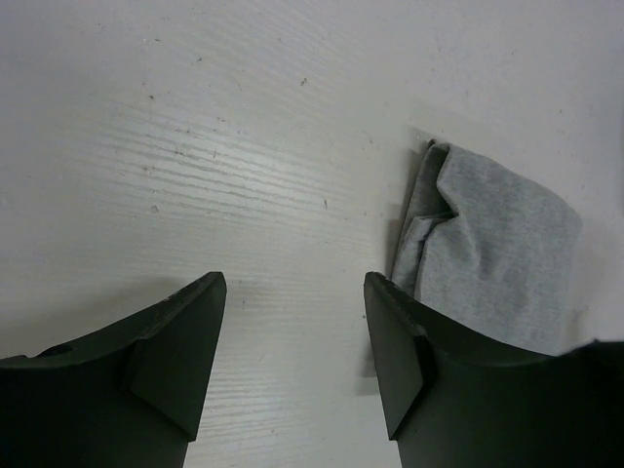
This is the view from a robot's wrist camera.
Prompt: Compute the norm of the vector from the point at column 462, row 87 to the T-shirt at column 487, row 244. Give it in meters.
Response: Just about 0.116 meters.

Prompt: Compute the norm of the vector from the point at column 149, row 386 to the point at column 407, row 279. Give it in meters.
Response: Just about 0.188 meters.

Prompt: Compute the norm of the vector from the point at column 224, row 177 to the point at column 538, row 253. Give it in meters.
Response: Just about 0.242 meters.

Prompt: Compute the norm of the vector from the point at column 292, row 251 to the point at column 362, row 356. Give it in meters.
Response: Just about 0.084 meters.

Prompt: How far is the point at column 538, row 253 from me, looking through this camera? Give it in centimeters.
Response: 28.3 centimeters from the camera.

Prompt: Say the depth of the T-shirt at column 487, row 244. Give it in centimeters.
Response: Around 26.2 centimeters.

